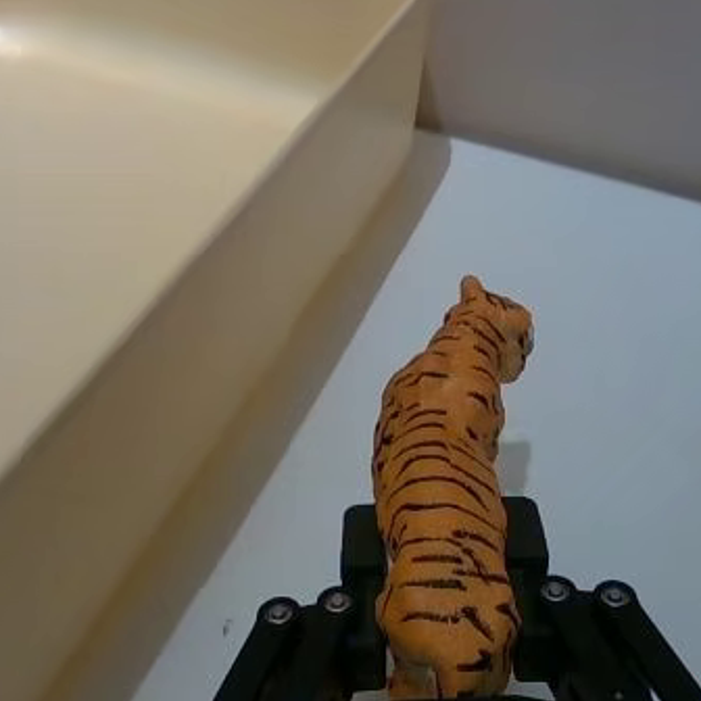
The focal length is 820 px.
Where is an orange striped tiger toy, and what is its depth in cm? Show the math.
Position in the image: (443, 482)
Opposite edges: (373, 485), (502, 491)
Apparent size = √((502 - 373)² + (491 - 485)²) = 129 px
True size ≈ 2.5 cm
Distance from the camera = focal length · true size / apparent size = 820 · 2.5 / 129 = 15.9 cm
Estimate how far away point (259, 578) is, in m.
0.21
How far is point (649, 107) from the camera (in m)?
0.30
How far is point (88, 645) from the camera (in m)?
0.19
